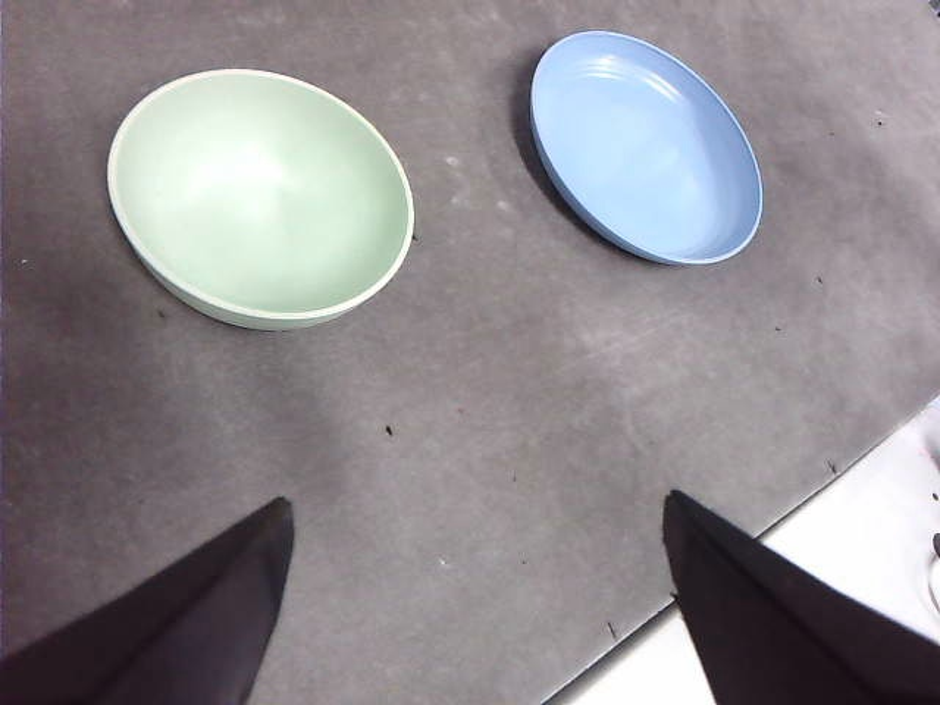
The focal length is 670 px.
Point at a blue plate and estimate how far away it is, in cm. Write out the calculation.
Location: (644, 150)
Edge pixels: (546, 52), (741, 248)
Span in pixels = sqrt((741 - 546)**2 + (248 - 52)**2) = 276 px
True span ~ 19.9 cm
Depth = focal length * true span / span in pixels = 670 * 19.9 / 276 = 48.3 cm
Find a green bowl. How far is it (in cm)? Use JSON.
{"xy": [262, 199], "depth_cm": 36.0}
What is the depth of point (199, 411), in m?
0.32
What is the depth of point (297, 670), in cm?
29.3
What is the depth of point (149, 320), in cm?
32.3
